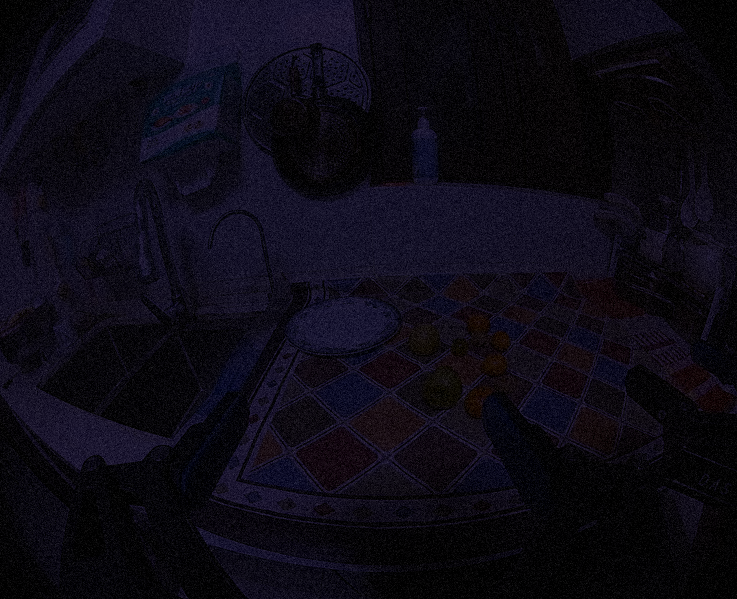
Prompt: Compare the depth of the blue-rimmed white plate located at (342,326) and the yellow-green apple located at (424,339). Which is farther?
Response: The blue-rimmed white plate

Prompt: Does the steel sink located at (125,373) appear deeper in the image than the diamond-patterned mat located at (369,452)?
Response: Yes

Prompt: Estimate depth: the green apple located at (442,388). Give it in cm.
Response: 32.1 centimetres

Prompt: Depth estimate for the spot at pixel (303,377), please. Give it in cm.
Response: 41.3 centimetres

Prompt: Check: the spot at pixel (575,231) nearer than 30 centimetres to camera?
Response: No

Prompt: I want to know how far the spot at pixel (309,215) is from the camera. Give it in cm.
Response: 61.0 centimetres

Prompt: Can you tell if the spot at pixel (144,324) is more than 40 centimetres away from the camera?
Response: Yes

